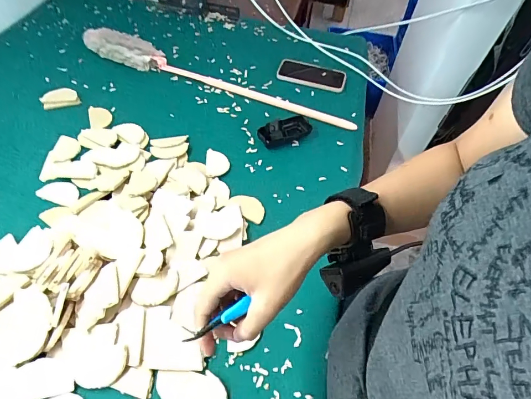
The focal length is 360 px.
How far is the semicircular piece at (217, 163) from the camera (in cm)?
67.7
